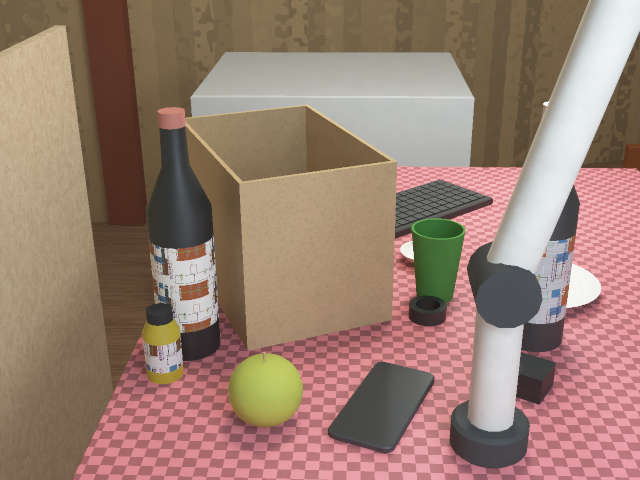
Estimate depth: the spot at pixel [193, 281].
0.951 m

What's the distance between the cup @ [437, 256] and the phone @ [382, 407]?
0.267 m

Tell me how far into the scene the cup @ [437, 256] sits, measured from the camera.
1.081 m

